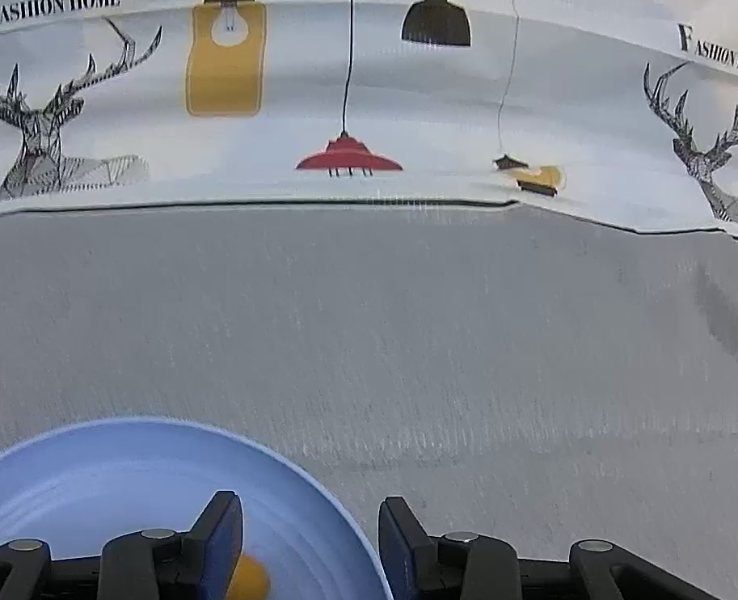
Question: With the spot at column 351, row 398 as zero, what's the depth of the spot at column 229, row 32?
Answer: 0.16 metres

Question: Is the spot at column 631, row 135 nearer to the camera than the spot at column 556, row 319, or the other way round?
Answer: the spot at column 556, row 319

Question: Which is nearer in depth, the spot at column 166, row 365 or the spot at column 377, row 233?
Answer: the spot at column 166, row 365

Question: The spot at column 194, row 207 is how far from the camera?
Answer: 0.40 metres

